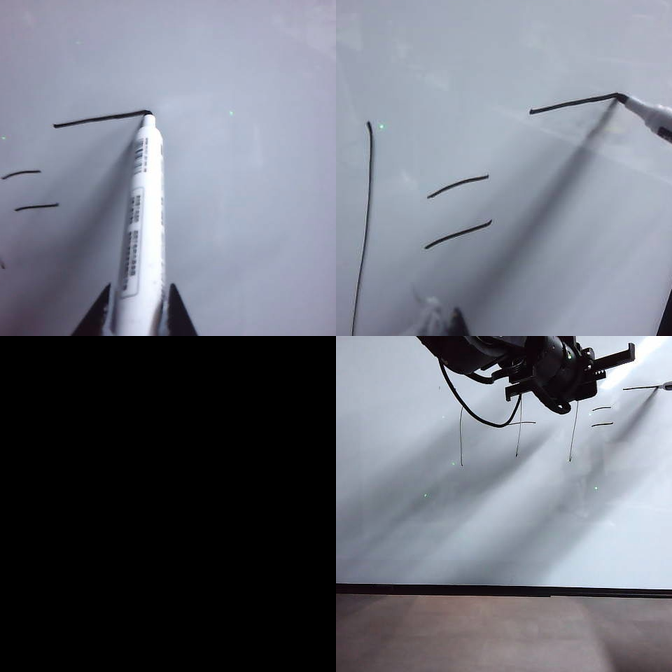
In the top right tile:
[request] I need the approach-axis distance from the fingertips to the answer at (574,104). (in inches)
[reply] Looks like 5.4 inches.
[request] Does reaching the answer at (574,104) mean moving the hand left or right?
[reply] Right, that's it.
